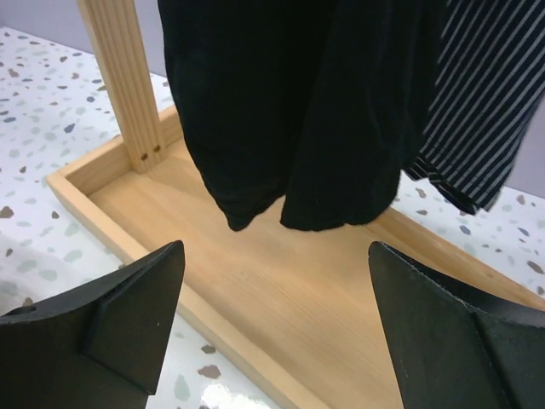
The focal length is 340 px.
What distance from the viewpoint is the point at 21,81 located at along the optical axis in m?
0.548

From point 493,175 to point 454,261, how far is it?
0.141 m

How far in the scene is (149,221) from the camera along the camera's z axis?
403mm

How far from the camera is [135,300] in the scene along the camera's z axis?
0.324ft

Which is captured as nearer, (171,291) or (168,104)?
(171,291)

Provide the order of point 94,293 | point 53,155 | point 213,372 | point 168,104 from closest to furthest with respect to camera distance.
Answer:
point 94,293, point 213,372, point 53,155, point 168,104

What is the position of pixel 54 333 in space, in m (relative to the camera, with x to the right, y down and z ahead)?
(-0.043, 0.024, 0.064)

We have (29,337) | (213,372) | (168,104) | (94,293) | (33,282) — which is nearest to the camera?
(29,337)

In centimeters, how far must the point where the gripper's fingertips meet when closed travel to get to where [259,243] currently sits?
25.2

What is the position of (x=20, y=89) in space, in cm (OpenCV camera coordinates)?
(-41.8, -19.4, 53.5)

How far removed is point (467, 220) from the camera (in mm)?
461

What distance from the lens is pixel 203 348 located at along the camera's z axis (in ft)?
1.073

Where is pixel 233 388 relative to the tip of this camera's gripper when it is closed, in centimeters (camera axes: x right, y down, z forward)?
(-4.1, 14.7, 15.9)

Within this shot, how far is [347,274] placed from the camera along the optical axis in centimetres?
38.5

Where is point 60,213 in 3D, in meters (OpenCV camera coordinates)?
(-0.265, 0.005, 0.403)

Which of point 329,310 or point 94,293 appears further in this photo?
point 329,310

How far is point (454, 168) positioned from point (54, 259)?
41.1 centimetres

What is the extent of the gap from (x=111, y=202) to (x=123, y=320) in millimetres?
365

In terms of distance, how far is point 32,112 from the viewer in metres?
0.505

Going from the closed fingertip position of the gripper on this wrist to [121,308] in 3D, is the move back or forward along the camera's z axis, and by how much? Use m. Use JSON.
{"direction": "back", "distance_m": 0.059}

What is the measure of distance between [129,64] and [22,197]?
0.735 feet

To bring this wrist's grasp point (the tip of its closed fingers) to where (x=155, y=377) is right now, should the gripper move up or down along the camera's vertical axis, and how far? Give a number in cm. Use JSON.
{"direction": "down", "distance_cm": 4.1}

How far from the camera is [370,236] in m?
0.420

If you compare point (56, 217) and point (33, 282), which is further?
point (56, 217)

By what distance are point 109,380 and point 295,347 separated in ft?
0.888

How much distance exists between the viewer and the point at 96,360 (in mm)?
78

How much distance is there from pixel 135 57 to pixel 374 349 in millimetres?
386
